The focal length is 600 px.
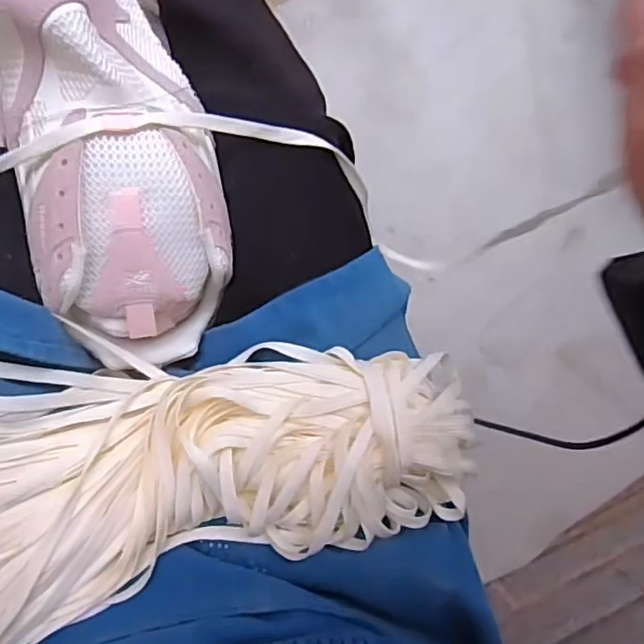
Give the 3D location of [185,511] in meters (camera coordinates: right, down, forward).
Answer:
(-0.077, 0.106, 0.329)

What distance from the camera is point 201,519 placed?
1.104 feet

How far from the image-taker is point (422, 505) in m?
0.369

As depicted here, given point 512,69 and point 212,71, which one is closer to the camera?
point 212,71

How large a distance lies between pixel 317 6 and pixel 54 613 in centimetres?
68.5

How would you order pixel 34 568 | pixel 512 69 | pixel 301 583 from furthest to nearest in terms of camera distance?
pixel 512 69
pixel 301 583
pixel 34 568

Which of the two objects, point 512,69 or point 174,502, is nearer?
point 174,502

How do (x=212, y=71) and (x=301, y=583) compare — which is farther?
(x=212, y=71)

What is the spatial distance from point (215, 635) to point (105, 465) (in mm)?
106

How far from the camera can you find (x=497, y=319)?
0.864 m

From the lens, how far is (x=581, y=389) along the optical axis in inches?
31.94

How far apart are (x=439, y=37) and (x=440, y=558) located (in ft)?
2.045

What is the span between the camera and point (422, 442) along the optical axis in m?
0.351

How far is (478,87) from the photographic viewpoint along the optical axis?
0.769 meters

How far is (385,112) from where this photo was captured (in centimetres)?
75.0

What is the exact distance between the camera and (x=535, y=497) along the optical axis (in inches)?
31.70

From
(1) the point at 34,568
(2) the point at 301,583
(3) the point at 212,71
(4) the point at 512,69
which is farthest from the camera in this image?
(4) the point at 512,69

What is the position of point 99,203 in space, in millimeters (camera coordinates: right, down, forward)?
(-118, -63, 308)

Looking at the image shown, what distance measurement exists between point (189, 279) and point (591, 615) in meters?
0.621

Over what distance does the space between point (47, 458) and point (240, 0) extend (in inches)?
15.91

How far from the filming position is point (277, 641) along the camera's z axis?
295 millimetres

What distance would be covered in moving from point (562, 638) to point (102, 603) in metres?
0.562

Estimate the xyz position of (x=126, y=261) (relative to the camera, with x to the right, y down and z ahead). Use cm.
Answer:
(-10.7, -3.3, 32.0)
